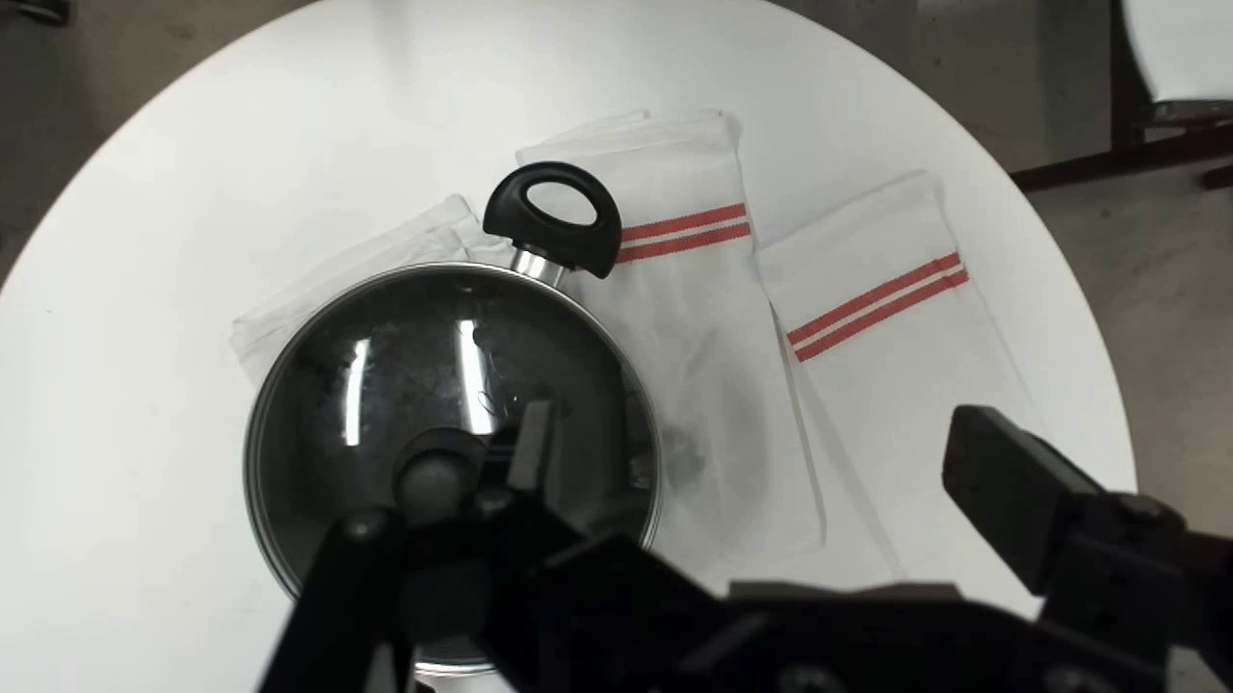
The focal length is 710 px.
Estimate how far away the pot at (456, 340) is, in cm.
41.9
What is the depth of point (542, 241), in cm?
40.9
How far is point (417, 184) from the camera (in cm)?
51.2
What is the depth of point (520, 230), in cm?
41.0
